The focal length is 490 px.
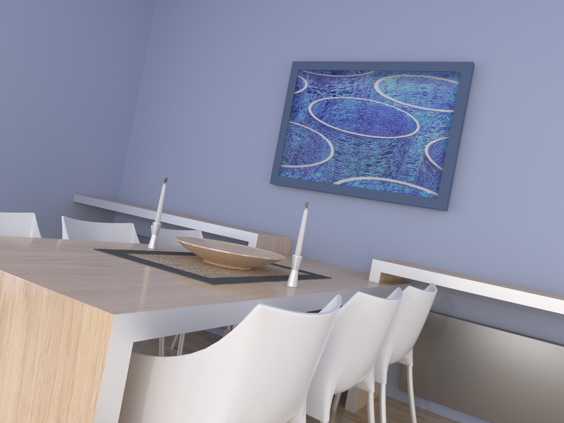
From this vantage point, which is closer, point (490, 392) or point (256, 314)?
point (256, 314)

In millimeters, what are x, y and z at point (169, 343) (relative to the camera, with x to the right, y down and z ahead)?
(-755, 884, 3273)

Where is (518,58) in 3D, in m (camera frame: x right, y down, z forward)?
(1.38, -0.89, 2.86)

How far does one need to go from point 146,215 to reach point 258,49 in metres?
1.53

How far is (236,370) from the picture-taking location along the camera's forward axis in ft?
3.45

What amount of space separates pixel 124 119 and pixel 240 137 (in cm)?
122

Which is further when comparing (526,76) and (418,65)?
(418,65)

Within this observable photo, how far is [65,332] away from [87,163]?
326 cm

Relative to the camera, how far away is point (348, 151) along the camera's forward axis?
325 centimetres

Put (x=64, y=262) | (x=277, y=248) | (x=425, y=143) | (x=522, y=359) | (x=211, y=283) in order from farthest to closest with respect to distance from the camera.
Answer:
1. (x=277, y=248)
2. (x=425, y=143)
3. (x=522, y=359)
4. (x=211, y=283)
5. (x=64, y=262)

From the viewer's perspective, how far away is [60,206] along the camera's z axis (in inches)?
154

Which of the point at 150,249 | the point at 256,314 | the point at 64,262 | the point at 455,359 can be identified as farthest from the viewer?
the point at 455,359

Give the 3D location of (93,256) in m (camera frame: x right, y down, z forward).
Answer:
(-0.66, 0.16, 1.71)

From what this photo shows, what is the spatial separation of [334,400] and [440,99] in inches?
73.7

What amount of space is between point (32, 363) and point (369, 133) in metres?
2.52

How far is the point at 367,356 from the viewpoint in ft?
5.46

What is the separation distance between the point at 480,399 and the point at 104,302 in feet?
7.71

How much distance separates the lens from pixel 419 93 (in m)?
3.06

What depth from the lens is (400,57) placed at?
3.22m

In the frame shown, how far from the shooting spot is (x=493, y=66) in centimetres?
292

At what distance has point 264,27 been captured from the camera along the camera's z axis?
3782 millimetres

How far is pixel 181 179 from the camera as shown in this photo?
4.05 m
